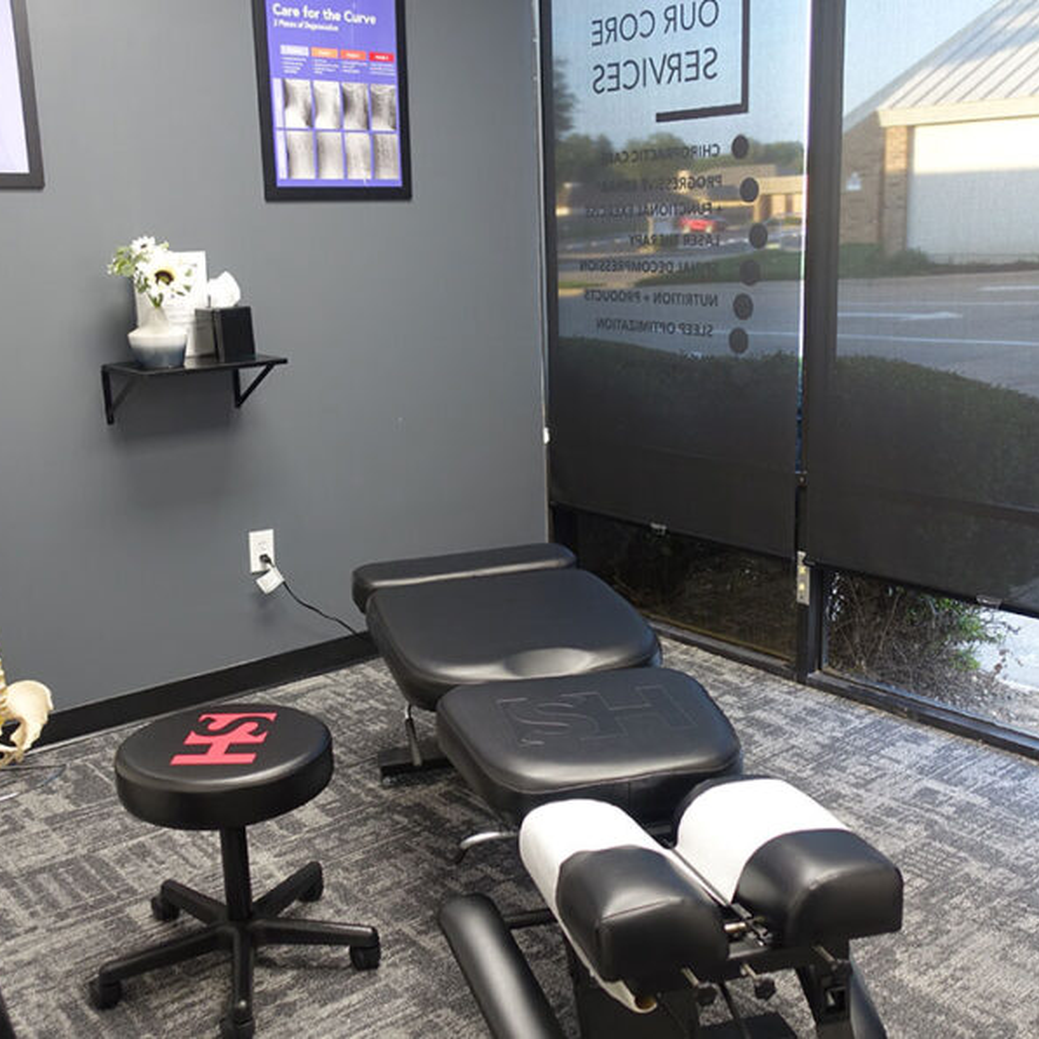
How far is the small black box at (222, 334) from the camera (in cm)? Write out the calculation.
Endpoints: (197, 322), (253, 322)
Actual size ≈ 14.5 cm
Size in pixels = 253 - 197 = 56 px
Focal length ≈ 1220 px
Depth = focal length · actual size / size in pixels = 1220 · 14.5 / 56 = 315.9 cm
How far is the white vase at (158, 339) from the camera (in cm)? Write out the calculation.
Endpoints: (150, 303), (150, 369)
Actual size ≈ 16.2 cm
Size in pixels = 369 - 303 = 66 px
Depth = focal length · actual size / size in pixels = 1220 · 16.2 / 66 = 299.5 cm
